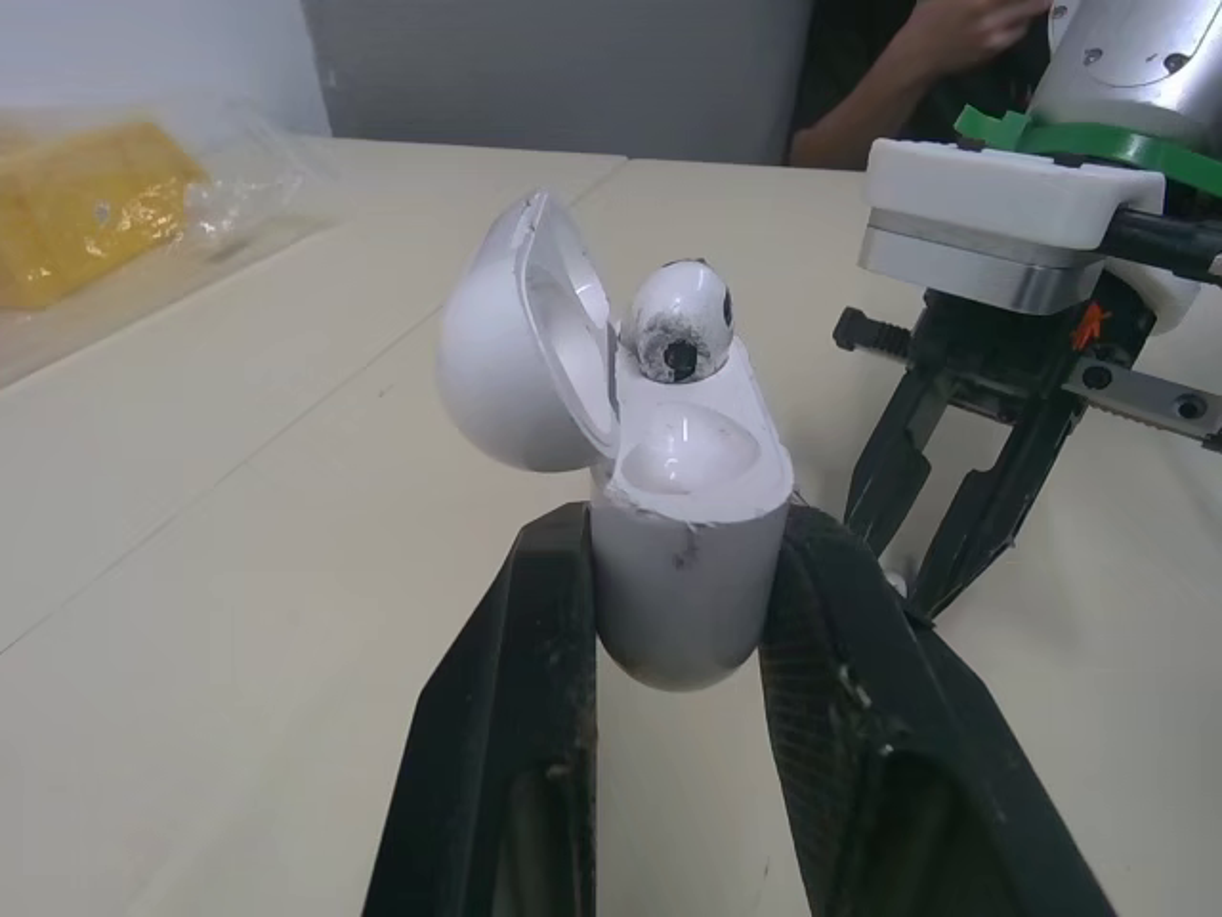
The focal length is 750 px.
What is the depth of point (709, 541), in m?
0.071
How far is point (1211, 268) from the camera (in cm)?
13.6
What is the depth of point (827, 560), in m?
0.073
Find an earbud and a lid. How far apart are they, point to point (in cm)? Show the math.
Earbud: pixel (680, 329), depth ≈ 8.4 cm
Lid: pixel (527, 335), depth ≈ 6.8 cm
Gap across the image ≈ 1.6 cm
Depth gap = 8.4 − 6.8 = 1.6 cm
Distance = √(gap across the image² + depth gap²) = √(1.6² + 1.6²) = 2.3 cm
